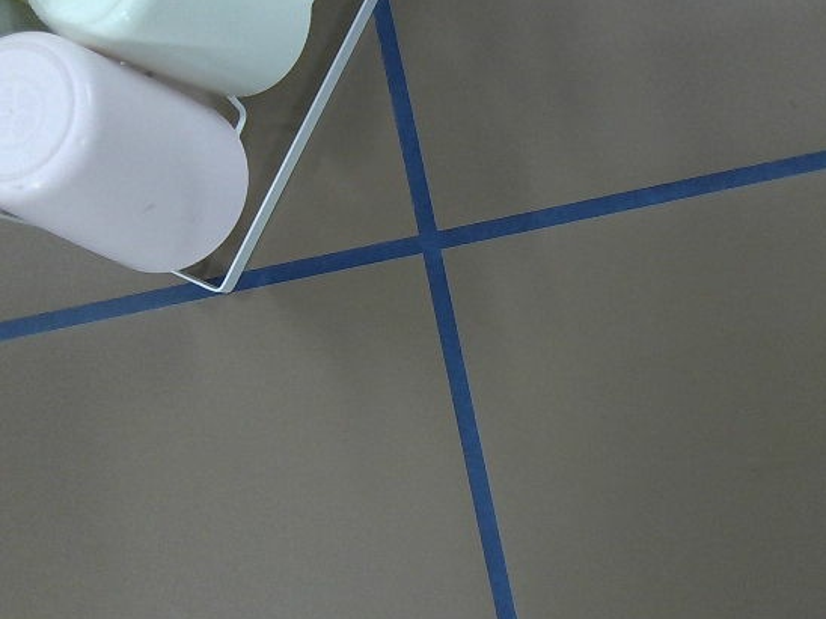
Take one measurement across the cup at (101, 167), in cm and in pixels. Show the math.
Physical span ~ 6.3 cm
Edge pixels: (69, 240), (143, 75)
Span in the image = sqrt((143 - 69)**2 + (240 - 75)**2) = 181 px
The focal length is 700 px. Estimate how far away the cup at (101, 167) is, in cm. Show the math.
Distance = focal length * physical span / span in the image = 700 * 6.3 / 181 = 24.4 cm
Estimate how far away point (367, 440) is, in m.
0.374
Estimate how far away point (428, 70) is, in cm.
38.1
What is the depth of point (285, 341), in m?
0.377
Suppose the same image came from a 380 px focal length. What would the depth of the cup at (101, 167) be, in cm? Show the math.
Distance = focal length * physical span / span in the image = 380 * 6.3 / 181 = 13.2 cm
